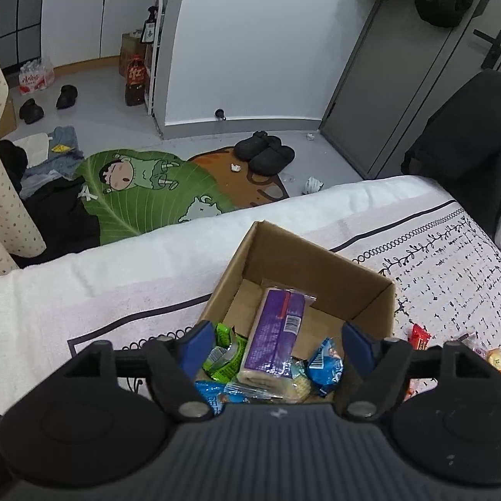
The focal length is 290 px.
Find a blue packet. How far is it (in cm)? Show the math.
Position in the image: (326, 366)
Edge pixels: (308, 378), (340, 357)
Size in pixels = sqrt((340 - 308)**2 + (378 - 357)**2) = 38 px
True size ~ 3.7 cm
Depth = focal length * true size / size in pixels = 290 * 3.7 / 38 = 28.2 cm
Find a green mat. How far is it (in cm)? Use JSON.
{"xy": [147, 189], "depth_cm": 94.7}
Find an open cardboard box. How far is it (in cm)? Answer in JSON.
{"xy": [320, 254], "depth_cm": 27.6}
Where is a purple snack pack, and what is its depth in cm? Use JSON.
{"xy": [278, 332], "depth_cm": 26.5}
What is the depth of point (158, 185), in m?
0.974
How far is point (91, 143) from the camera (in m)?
1.017
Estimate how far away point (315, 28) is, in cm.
100.3
